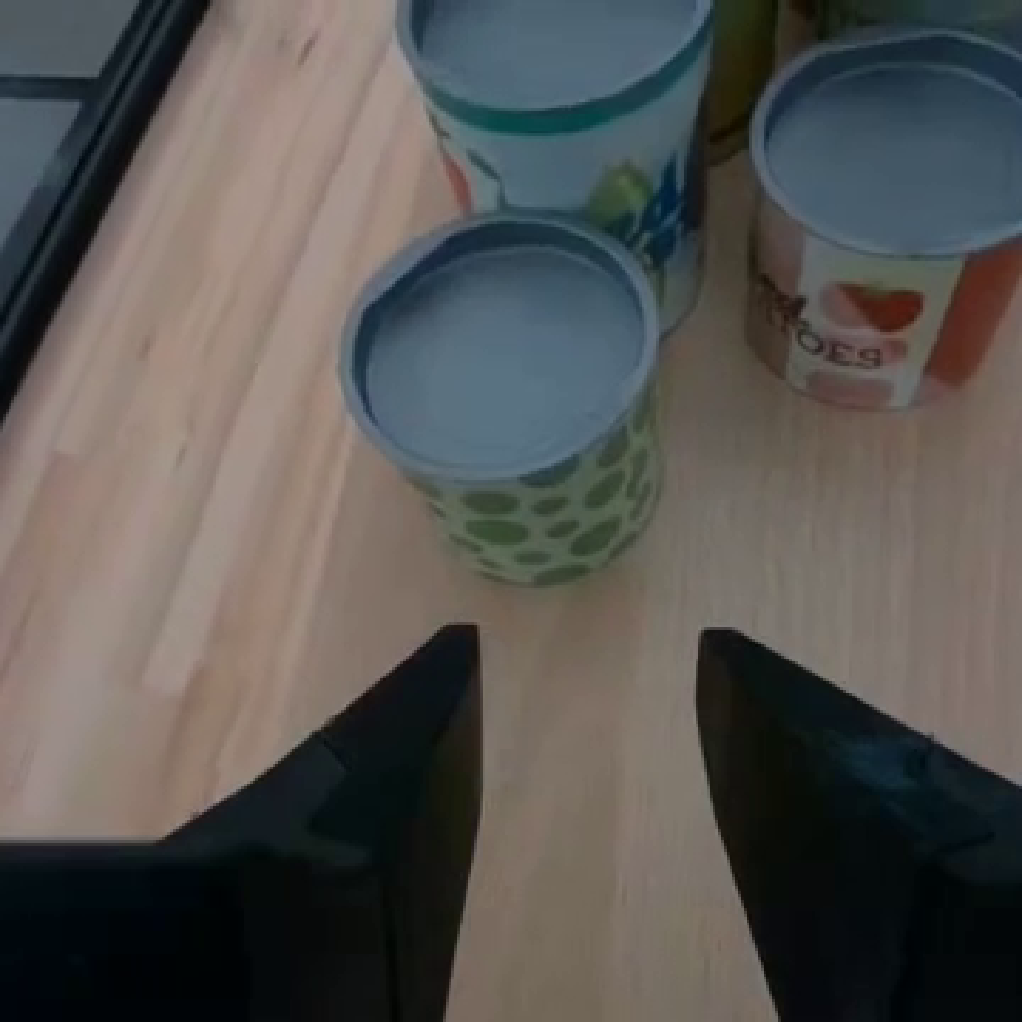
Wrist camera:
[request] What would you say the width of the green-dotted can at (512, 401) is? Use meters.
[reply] 0.061 m
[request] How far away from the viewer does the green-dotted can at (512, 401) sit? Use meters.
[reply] 0.182 m
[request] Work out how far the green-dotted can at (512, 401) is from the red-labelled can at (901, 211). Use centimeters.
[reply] 8.8 cm
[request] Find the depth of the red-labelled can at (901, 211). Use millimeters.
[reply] 184 mm
